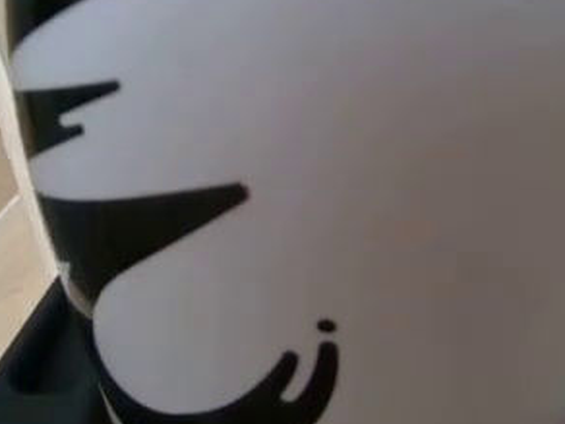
Question: Can you tell how far the bottle at (x=387, y=171) is from the camera in metres? Number only.
Answer: 0.051

Question: how far apart the surface at (x=136, y=357) and the bottle at (x=387, y=171)
[metres] Number only.
Answer: 0.034

Question: From the viewpoint of this shot, is the surface at (x=173, y=378) under 0.08 m away? Answer yes or no.
Answer: yes

Question: Estimate the distance from the camera to the surface at (x=215, y=347). [metres] Number only.
Answer: 0.061

Question: Tell me the distance from the viewpoint to the surface at (x=20, y=395). [metres] Number only.
Answer: 0.079

Question: Does the surface at (x=136, y=357) fall at a range of less than 0.03 m from the camera? Answer yes or no.
Answer: no

Question: How far away does the surface at (x=391, y=256) sit from the point where this was shot in metres? Number only.
Answer: 0.055

Question: Please report the distance between the lens and the surface at (x=33, y=388). [metres] Number only.
Answer: 0.083

